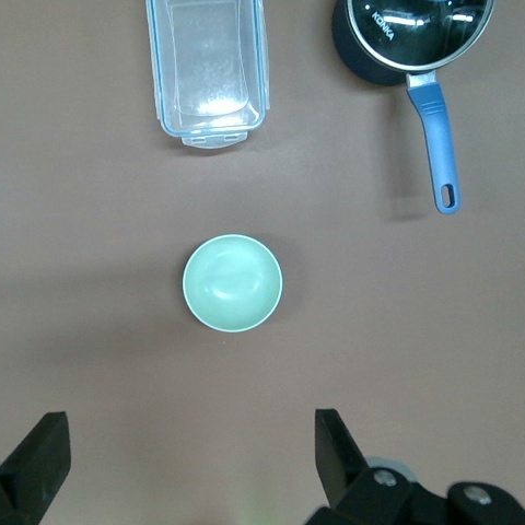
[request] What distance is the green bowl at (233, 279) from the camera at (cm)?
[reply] 61.7 cm
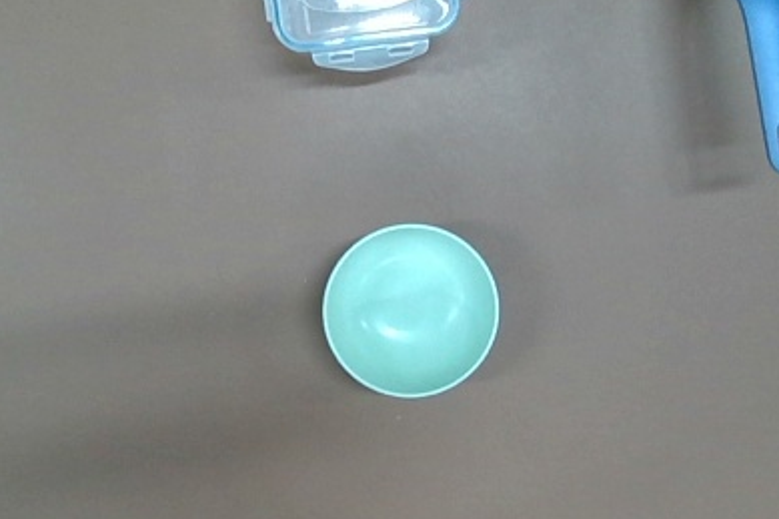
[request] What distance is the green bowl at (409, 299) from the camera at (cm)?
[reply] 63.4 cm
